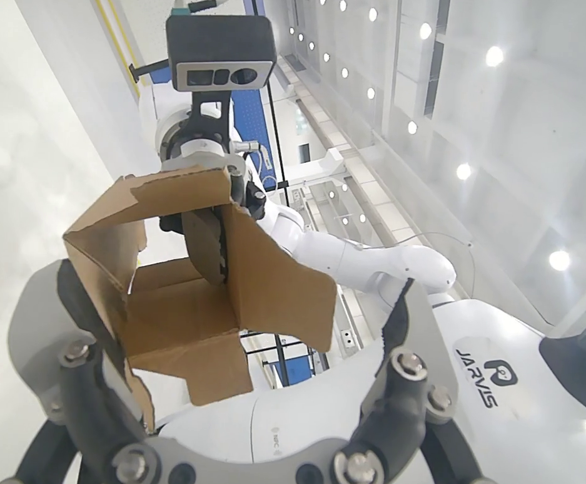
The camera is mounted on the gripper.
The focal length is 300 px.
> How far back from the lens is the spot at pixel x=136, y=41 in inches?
About 96.7 inches from the camera.
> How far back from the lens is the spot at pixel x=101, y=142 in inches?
About 68.8 inches from the camera.
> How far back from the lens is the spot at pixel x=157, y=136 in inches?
About 11.3 inches from the camera.
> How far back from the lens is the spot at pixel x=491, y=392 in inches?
About 13.3 inches from the camera.
